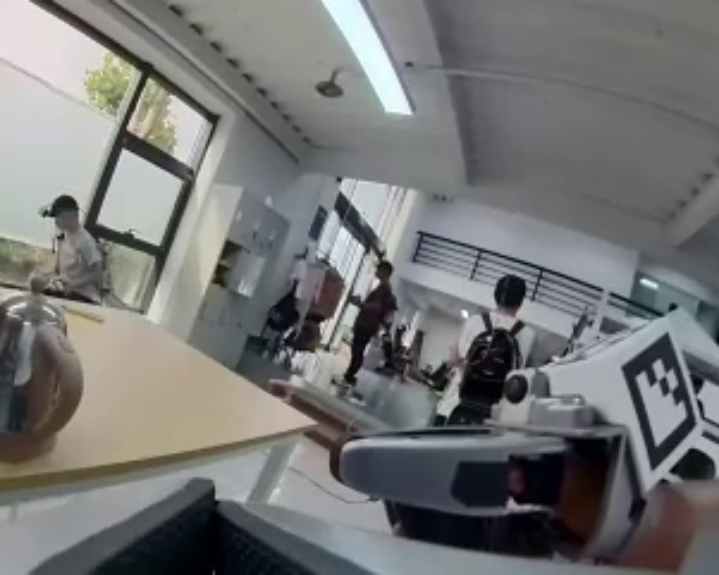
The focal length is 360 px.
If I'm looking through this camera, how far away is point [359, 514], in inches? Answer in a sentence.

The distance between the lens and point [359, 514] is 87.7 inches.

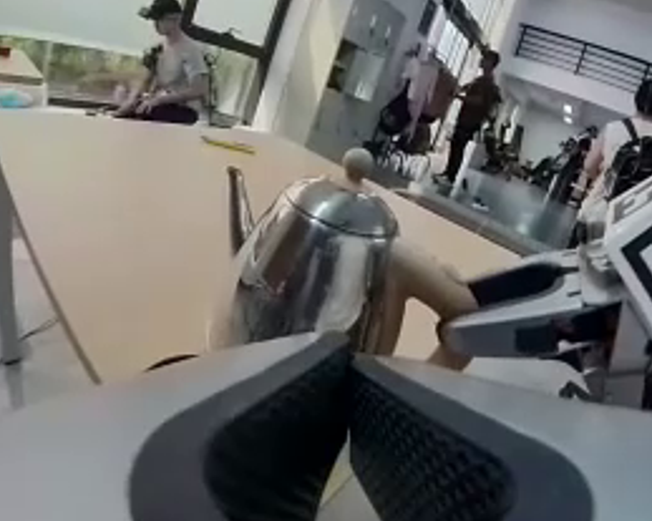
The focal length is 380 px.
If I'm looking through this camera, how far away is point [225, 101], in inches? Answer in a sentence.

The distance between the lens and point [225, 101] is 118.8 inches.

